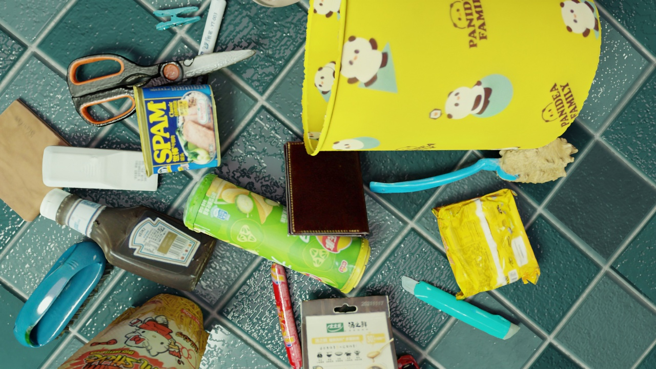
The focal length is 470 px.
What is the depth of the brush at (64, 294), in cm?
55.1
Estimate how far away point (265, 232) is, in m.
0.531
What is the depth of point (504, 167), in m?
0.567
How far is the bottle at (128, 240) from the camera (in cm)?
55.4
